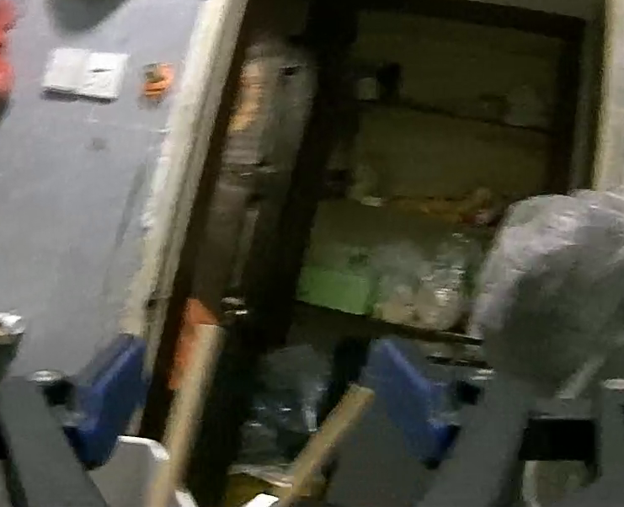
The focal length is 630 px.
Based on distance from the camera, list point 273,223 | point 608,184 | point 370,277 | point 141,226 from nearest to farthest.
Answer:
point 608,184 < point 141,226 < point 273,223 < point 370,277

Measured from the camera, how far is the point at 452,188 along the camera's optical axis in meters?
2.219

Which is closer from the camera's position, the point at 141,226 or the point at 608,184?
the point at 608,184

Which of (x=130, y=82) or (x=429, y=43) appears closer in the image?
(x=130, y=82)

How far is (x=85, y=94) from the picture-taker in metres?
1.103

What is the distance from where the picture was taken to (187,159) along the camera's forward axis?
1.070 m

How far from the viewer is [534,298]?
0.730 metres

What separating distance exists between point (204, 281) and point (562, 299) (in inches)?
51.07

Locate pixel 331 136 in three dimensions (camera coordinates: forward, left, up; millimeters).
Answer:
(2215, -71, 418)

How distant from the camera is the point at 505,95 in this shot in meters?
2.187

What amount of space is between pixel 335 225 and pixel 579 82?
3.419ft

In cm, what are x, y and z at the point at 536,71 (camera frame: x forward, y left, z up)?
(217.6, -85.1, 66.5)

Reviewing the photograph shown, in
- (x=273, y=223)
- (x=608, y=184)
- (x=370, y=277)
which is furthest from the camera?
(x=370, y=277)

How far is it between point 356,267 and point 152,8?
1.356 meters

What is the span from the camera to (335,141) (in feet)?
7.486

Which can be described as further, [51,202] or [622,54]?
[51,202]

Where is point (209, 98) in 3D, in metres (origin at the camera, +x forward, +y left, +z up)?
(1.098, 0.185, 0.279)

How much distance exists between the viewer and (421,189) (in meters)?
2.240

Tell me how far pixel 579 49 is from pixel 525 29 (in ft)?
0.736

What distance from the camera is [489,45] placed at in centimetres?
223.3

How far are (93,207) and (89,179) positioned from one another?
54 millimetres

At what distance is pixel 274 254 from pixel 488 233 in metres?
0.807

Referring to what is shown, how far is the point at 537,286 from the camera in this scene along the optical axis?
2.371 ft
